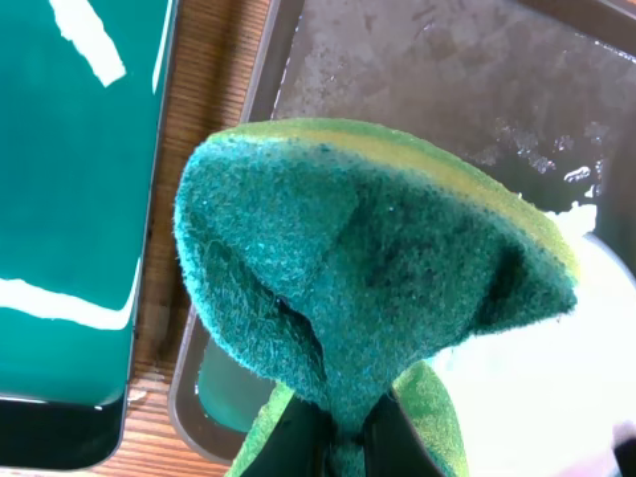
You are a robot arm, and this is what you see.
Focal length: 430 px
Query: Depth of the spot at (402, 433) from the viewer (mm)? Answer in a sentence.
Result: The camera sees the spot at (402, 433) at a depth of 64 mm.
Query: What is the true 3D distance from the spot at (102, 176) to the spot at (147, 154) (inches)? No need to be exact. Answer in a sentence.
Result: Between the spot at (102, 176) and the spot at (147, 154), the distance is 1 in.
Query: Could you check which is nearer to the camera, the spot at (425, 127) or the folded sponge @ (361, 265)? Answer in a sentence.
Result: Checking the spot at (425, 127) against the folded sponge @ (361, 265), the one with less depth is the folded sponge @ (361, 265).
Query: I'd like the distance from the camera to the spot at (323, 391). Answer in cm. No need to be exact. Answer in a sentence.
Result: The distance from the camera to the spot at (323, 391) is 7 cm.
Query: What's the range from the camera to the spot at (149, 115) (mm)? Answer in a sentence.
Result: The depth of the spot at (149, 115) is 198 mm.
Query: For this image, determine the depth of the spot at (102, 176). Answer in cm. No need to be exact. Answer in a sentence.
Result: The z-distance from the camera to the spot at (102, 176) is 21 cm.
